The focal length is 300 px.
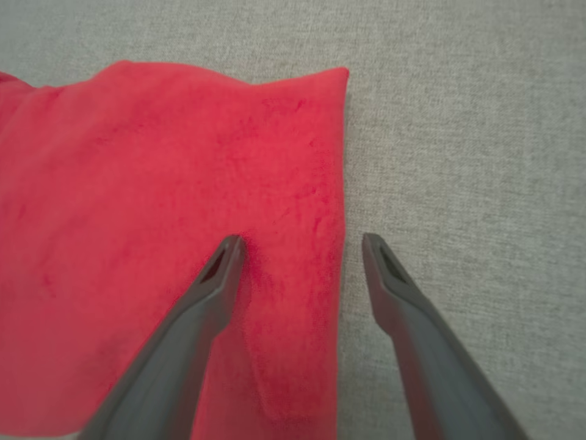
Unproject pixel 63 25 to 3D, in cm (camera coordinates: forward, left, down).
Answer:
(19.4, 15.5, -13.1)

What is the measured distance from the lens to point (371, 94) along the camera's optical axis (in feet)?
0.444

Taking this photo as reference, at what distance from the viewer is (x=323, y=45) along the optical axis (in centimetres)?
14.6

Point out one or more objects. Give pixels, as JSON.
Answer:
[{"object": "garment", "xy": [132, 214]}]

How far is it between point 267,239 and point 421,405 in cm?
6.9

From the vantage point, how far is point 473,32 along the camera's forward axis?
0.134m

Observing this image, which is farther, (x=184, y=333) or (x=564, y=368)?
(x=564, y=368)

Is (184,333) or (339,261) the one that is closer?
(184,333)

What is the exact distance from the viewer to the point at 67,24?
193 mm

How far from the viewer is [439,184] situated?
0.121 meters

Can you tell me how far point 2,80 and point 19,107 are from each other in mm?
36

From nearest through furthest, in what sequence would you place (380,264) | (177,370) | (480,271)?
(177,370), (380,264), (480,271)

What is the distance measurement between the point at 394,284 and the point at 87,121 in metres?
0.140

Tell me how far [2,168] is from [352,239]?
0.166 m

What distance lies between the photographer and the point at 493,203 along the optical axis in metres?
0.116

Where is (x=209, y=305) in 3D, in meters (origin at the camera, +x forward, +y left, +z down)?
(0.078, 0.022, 0.022)

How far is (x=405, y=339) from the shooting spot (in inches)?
2.82

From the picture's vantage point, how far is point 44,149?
13.2 cm
